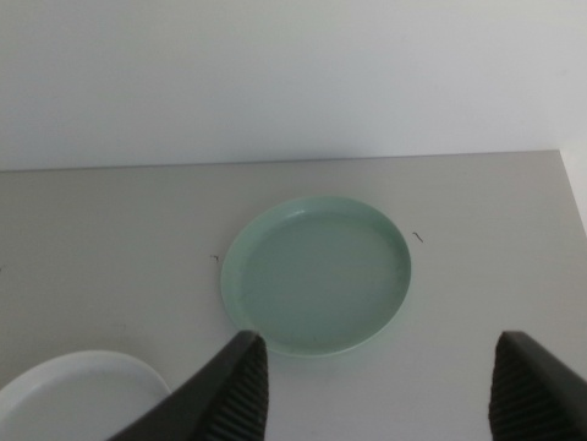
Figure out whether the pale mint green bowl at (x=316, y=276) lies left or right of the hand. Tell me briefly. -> Left.
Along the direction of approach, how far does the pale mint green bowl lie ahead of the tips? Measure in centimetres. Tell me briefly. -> Around 39.4 centimetres forward.
